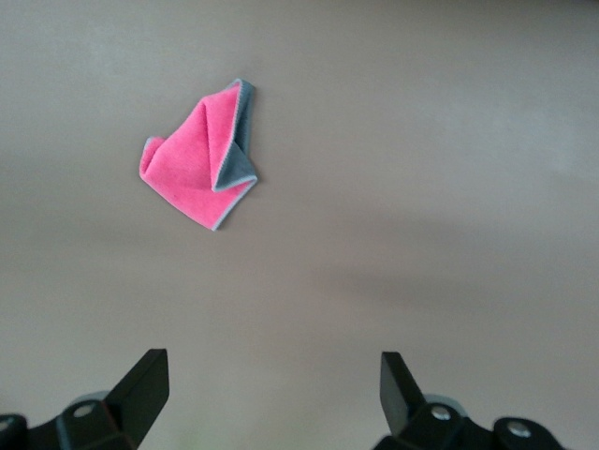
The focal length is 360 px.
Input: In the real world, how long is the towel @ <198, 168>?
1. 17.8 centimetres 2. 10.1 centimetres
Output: 1. 17.8 centimetres
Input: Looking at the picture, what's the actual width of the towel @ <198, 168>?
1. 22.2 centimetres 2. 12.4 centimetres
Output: 2. 12.4 centimetres
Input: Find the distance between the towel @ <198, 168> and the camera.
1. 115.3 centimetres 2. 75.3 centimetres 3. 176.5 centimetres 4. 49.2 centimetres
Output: 4. 49.2 centimetres
